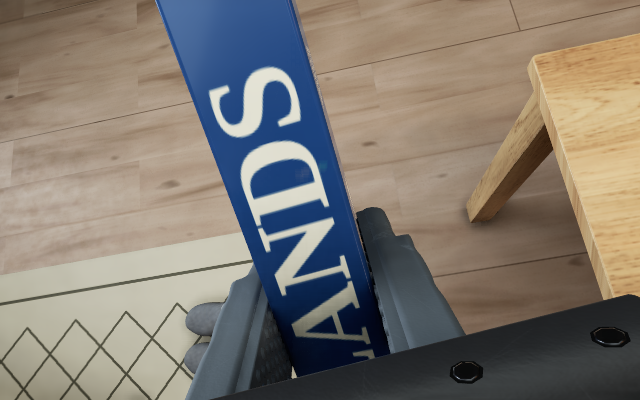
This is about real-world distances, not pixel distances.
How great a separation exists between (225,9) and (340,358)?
99 mm

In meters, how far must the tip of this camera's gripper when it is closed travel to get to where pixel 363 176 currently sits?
1.242

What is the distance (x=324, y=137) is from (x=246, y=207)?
0.027 m

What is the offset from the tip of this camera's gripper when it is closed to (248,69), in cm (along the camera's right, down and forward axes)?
(-2.0, -5.1, -8.1)

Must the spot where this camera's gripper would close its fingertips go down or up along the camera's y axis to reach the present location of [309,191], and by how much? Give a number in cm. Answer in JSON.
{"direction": "up", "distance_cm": 2.2}

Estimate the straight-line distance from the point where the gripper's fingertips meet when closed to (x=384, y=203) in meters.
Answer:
1.212

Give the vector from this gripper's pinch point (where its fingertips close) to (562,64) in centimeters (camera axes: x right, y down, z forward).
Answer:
(34.4, -21.4, 44.0)

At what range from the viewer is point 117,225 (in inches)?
59.20

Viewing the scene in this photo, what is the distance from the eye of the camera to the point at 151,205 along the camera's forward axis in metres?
1.505

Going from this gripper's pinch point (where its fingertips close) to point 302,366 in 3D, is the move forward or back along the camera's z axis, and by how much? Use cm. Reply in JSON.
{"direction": "back", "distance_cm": 5.4}

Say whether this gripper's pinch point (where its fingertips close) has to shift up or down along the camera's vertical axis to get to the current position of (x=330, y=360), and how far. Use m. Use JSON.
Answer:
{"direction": "down", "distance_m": 0.028}

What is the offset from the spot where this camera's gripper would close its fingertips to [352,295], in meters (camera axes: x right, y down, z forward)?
(0.006, 0.007, -0.062)

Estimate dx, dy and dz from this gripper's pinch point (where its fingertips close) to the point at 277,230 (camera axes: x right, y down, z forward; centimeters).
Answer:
(-1.4, -1.2, -6.8)

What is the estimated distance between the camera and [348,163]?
1436mm

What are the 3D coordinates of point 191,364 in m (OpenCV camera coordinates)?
(-0.375, 0.481, 1.278)

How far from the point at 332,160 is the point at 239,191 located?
2.5cm

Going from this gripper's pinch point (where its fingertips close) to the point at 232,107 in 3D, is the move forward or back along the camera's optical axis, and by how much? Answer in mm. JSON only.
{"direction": "back", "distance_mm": 78}

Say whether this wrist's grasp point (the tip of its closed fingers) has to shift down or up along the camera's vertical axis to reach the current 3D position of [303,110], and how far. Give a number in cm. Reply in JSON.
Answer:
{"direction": "up", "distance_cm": 4.2}

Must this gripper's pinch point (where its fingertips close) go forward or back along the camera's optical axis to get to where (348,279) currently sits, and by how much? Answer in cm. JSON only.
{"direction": "back", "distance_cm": 6.3}

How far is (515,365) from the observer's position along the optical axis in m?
0.062
